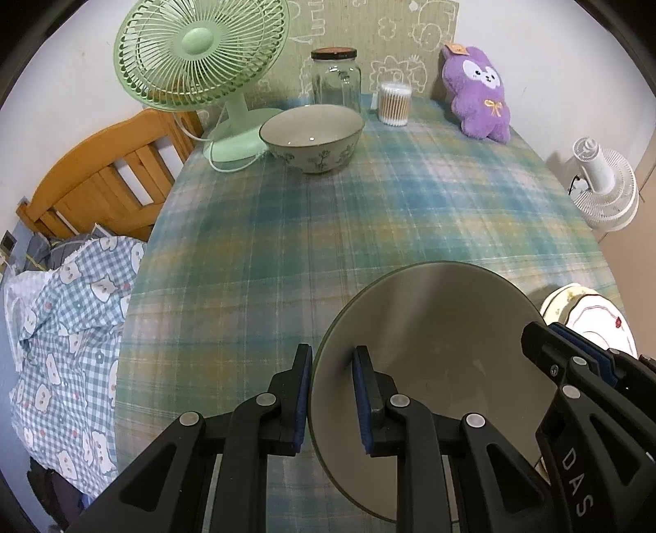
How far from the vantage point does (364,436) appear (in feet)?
0.23

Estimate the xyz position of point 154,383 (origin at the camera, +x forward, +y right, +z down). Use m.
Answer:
(0.190, -0.172, 0.095)

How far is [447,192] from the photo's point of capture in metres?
0.28

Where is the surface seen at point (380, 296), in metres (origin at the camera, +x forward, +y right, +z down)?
(0.119, 0.024, 0.005)

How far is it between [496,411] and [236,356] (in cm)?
20.1

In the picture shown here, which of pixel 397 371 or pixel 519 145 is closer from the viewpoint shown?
pixel 397 371

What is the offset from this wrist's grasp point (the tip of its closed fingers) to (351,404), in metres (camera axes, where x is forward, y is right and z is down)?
(-0.022, 0.010, 0.021)

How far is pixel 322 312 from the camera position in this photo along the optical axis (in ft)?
0.71

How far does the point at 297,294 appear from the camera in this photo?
8.90 inches

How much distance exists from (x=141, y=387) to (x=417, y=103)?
0.65m

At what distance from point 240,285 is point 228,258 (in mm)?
39

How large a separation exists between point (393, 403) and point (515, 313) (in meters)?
0.09

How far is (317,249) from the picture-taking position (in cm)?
24.8

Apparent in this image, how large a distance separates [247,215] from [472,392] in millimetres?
281

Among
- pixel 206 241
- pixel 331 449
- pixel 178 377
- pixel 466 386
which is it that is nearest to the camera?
pixel 331 449

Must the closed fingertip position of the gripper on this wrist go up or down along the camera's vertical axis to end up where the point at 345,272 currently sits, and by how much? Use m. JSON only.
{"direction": "up", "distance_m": 0.047}

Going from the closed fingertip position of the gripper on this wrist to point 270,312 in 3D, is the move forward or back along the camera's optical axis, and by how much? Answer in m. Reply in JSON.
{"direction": "forward", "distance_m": 0.089}

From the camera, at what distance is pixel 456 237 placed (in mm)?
247

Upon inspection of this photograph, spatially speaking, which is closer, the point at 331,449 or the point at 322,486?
the point at 331,449

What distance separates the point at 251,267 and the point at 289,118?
21.2cm

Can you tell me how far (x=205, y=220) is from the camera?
0.919 ft

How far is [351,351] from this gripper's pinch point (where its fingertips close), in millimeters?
21

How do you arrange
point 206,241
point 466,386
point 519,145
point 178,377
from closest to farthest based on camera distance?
point 466,386 < point 178,377 < point 206,241 < point 519,145

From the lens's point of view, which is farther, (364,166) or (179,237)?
(364,166)

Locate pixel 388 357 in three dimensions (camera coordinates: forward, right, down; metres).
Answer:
(0.135, 0.033, 0.040)

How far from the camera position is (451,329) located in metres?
0.13

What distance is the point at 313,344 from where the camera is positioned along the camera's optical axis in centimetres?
20.4
